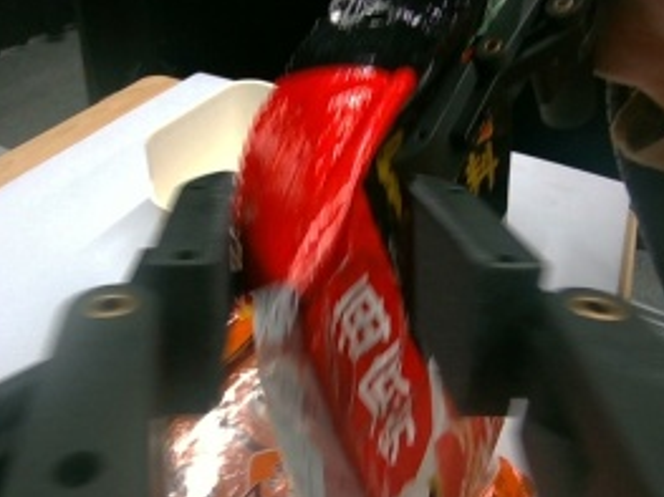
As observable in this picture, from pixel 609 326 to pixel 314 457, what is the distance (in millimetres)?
57

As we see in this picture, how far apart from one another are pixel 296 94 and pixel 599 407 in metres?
0.075

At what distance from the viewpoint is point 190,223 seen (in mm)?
92

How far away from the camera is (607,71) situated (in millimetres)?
234

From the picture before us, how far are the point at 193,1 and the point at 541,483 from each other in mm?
1478

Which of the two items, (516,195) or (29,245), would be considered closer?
(29,245)

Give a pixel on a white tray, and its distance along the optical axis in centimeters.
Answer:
(193,147), 43.3 centimeters

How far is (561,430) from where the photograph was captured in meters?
0.069

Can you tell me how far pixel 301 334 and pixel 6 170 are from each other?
53.4 centimetres

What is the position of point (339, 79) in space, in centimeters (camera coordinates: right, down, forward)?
(0.1, -3.2, 10.6)

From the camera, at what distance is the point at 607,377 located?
6.3 cm

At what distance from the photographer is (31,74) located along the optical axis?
213.0cm

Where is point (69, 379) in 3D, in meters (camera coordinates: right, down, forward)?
(-0.030, 0.015, 0.059)

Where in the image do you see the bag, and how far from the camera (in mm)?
[344,208], 91 mm

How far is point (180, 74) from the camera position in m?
1.496

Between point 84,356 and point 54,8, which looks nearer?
point 84,356

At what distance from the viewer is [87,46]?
139.6 centimetres

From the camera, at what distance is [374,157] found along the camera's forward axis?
0.098 metres

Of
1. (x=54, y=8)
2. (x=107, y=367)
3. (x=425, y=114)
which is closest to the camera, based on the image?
(x=107, y=367)
